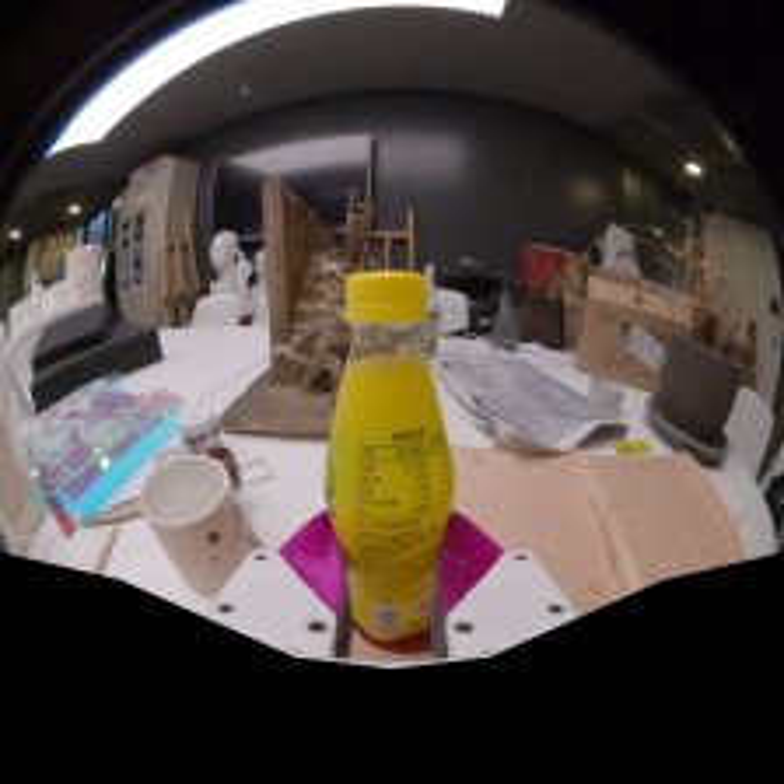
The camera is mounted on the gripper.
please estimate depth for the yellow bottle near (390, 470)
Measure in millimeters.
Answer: 101 millimeters.
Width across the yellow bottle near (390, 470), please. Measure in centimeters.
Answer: 4 centimeters.
